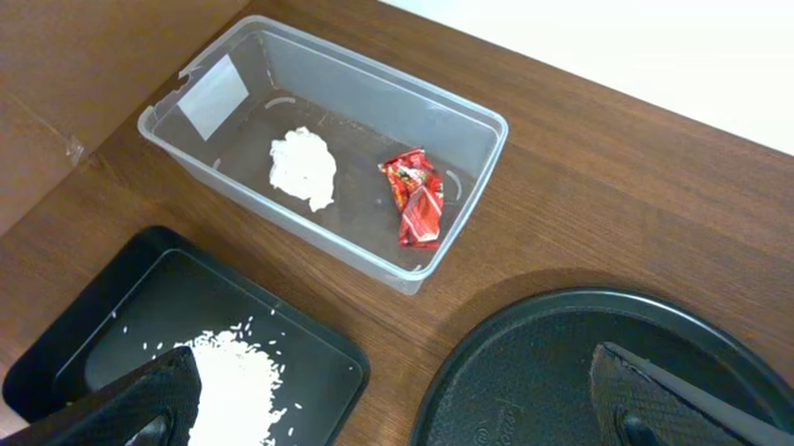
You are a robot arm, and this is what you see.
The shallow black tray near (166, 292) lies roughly thirty-nine centimetres from the fingertips.
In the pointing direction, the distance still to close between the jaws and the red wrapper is thirty-three centimetres.
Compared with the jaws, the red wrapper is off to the right.
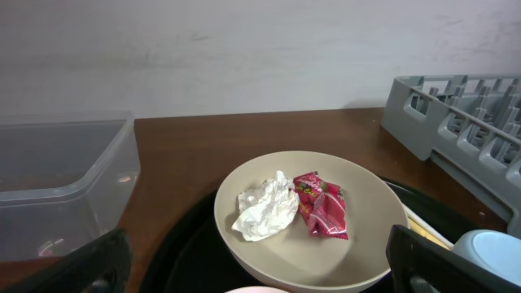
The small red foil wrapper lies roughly twenty-two centimetres from the fingertips.
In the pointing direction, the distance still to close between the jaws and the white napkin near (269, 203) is sixteen centimetres.
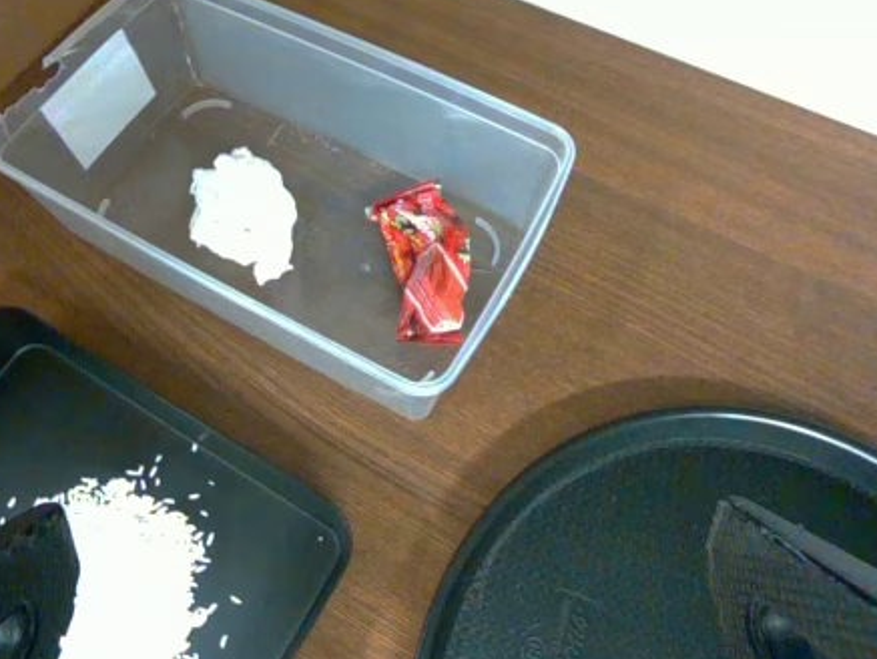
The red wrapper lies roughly thirty-five centimetres from the fingertips.
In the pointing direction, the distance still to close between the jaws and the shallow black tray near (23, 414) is twenty-six centimetres.
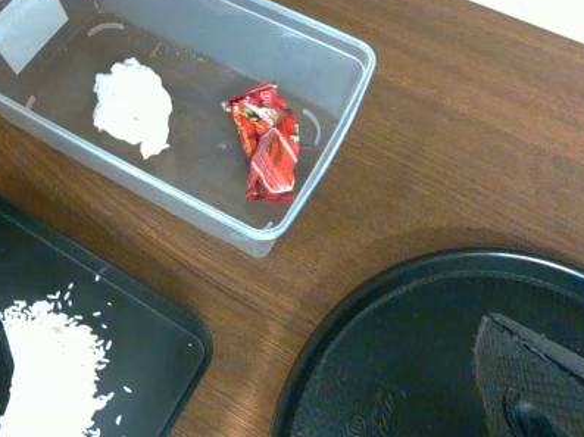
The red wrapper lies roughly thirty-four centimetres from the fingertips.
